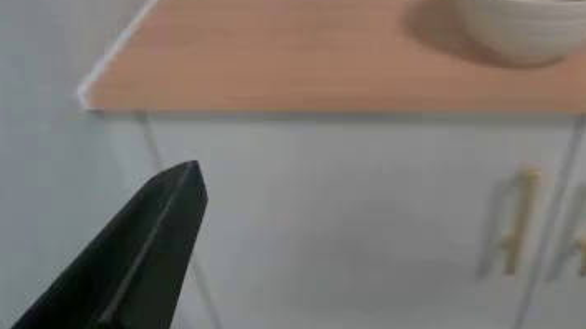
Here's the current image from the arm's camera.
**Question:** In this picture, how far from the camera is the cabinet fronts at (336, 276)? In mm, please.
**Answer:** Approx. 614 millimetres.

**Question:** does the spot at pixel (204, 68) exceed 700 millimetres in distance from the camera
Write 1 for yes and 0 for no.
**Answer:** 0

**Question:** Does the gap between the lens and the spot at pixel (384, 33) exceed 250 millimetres? Write 1 for yes and 0 for no.
**Answer:** 1

**Question:** Please report the distance between the lens and the spot at pixel (573, 233). In mm, please.
**Answer:** Approx. 521 millimetres.

**Question:** The spot at pixel (497, 202) closer than 1000 millimetres to the lens? Write 1 for yes and 0 for no.
**Answer:** 1

**Question:** In this picture, how far from the camera is the spot at pixel (227, 108)? In mm, please.
**Answer:** Approx. 456 millimetres.

